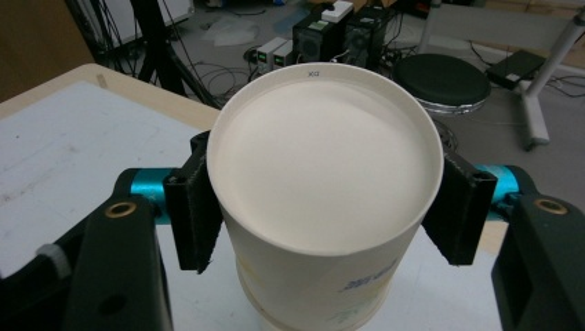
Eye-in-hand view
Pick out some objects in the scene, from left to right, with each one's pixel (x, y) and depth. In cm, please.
1. black tripod: [160, 58]; 134.5 cm
2. black power supply box: [316, 39]; 142.7 cm
3. black power supply box: [364, 33]; 150.4 cm
4. black round stool: [447, 84]; 93.6 cm
5. black power supply box: [508, 72]; 173.0 cm
6. white metal stand: [522, 29]; 137.0 cm

